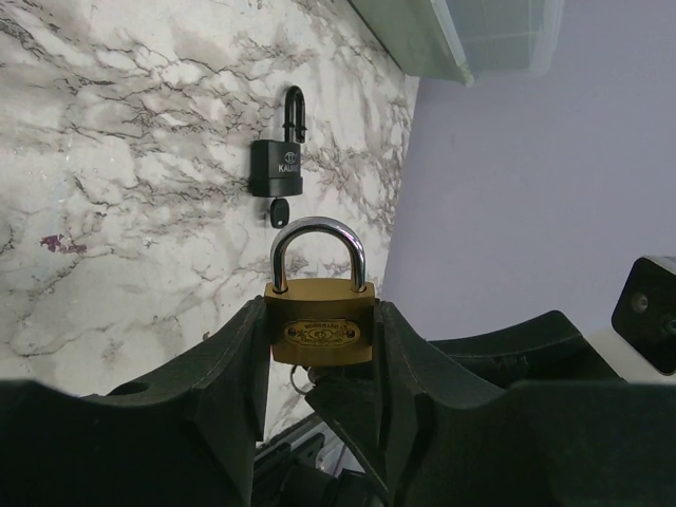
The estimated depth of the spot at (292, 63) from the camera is 38.9 centimetres.
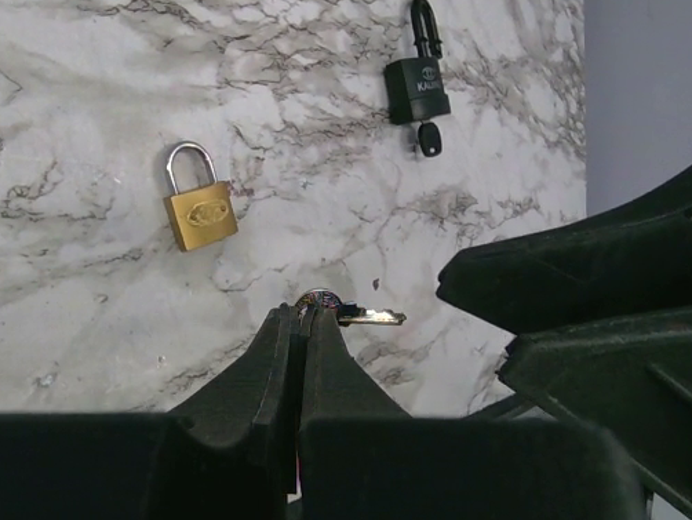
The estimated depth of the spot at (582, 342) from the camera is 12.6 centimetres.
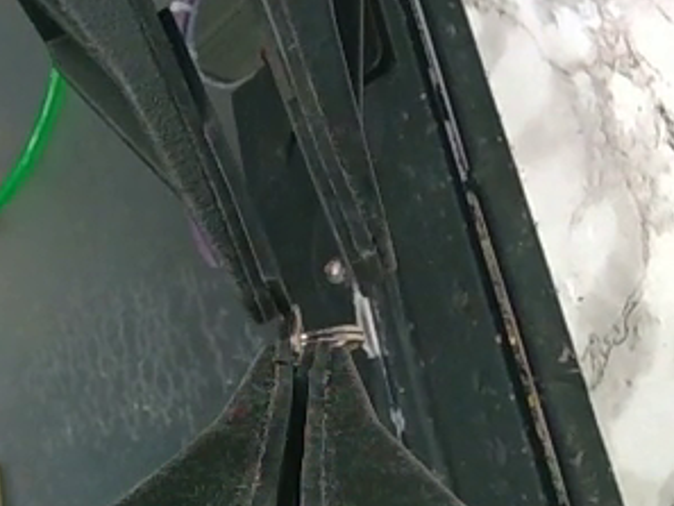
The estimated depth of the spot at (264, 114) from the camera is 50.1 centimetres.
